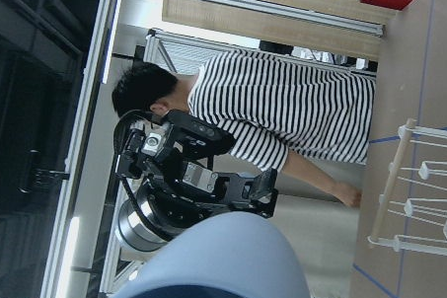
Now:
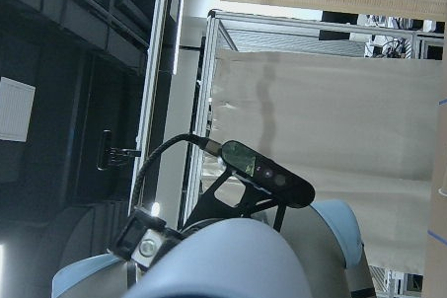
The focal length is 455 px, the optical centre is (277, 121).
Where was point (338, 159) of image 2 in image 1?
hidden
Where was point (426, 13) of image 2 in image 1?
[360, 52]
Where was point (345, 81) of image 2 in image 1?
hidden
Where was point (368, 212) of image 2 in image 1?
[296, 240]
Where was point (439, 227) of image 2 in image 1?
[363, 261]
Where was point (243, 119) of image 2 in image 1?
hidden
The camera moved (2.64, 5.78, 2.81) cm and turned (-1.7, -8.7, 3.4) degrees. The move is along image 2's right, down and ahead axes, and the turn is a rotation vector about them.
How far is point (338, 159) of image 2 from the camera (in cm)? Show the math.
In image 1: hidden, so can't triangulate
Estimated depth: about 201.7 cm
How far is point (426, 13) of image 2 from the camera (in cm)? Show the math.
In image 1: (360, 52)
Lens distortion: small
With the camera's turn undone = (360, 52) rotated by (1.7, 8.7, -3.4) degrees = (430, 28)
Parallax in y = 28 - 13 = 15 px
Pixels from centre = 28 - 121 = -93 px
Depth = (focal length * move down - pixels from centre * move ahead) / parallax = (455 * 5.78 - (-93) * 2.81) / 15 = (2629.9 - (-261.33)) / 15 = 2891.23 / 15 = 192.7 cm
